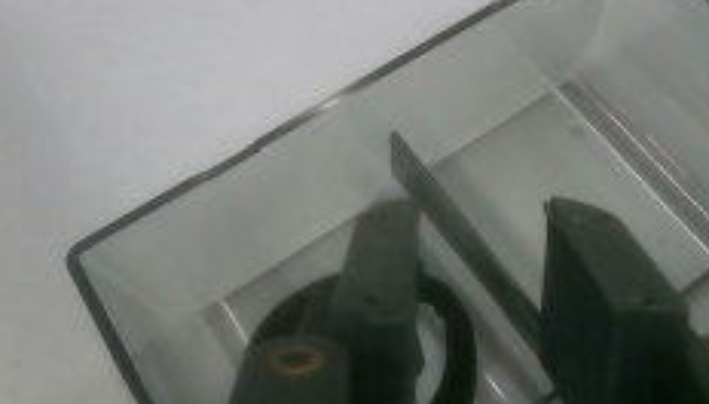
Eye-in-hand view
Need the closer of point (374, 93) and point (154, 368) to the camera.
Point (374, 93).
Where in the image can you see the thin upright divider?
(450, 221)
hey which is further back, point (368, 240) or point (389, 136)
Point (389, 136).
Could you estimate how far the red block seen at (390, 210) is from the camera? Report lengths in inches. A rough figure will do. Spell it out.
Red block not found.
